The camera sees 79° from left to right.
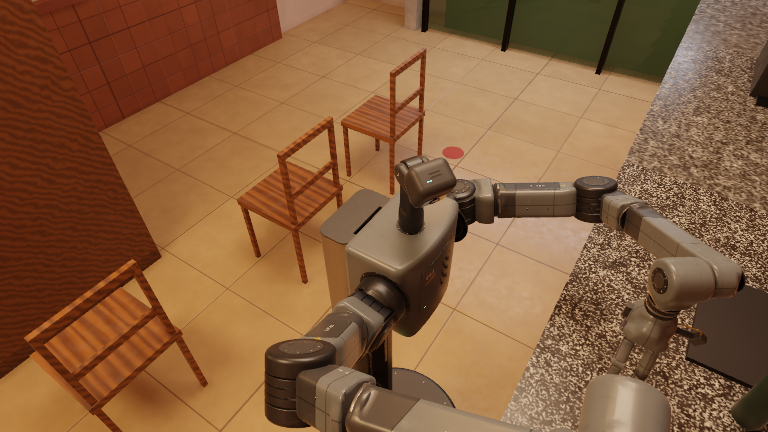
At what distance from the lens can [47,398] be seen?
7.842 ft

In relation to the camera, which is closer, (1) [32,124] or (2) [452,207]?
(2) [452,207]

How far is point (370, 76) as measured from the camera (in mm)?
4874

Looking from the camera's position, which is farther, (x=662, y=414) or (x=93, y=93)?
(x=93, y=93)

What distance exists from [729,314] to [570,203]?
61.6cm

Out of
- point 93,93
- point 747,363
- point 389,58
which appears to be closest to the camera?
point 747,363

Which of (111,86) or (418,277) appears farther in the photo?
(111,86)

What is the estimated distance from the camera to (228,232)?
10.630 ft

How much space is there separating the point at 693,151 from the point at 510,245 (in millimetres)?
1330

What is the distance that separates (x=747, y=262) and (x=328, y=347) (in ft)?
4.921

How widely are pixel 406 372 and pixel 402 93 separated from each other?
3098 mm

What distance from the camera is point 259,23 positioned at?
5.243 m

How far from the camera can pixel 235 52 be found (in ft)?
16.777

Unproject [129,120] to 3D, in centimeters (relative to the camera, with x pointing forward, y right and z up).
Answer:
(431.4, -234.0, 87.8)

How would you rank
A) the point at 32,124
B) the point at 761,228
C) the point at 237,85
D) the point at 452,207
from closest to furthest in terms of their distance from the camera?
the point at 452,207
the point at 761,228
the point at 32,124
the point at 237,85

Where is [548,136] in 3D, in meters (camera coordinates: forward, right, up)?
(4.034, 1.414, 0.683)

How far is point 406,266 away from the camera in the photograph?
3.365ft

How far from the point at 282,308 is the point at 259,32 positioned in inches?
146.43

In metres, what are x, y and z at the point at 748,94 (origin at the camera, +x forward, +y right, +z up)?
(2.285, 1.775, 0.592)

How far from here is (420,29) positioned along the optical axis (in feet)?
18.845

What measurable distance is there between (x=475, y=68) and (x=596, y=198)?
4109 mm

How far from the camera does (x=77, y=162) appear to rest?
7.829 ft

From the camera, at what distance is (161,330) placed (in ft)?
6.862
